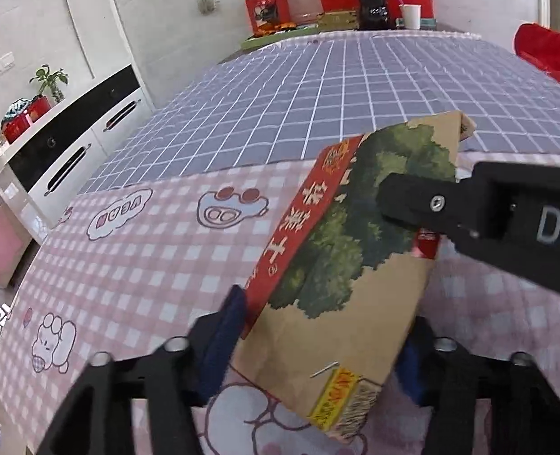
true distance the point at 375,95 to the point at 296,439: 0.356 meters
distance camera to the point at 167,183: 0.283 meters
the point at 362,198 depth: 0.120 meters
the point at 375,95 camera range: 0.308 meters
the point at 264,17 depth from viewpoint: 0.894 meters
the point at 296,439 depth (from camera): 0.098 meters
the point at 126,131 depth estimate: 1.206 meters
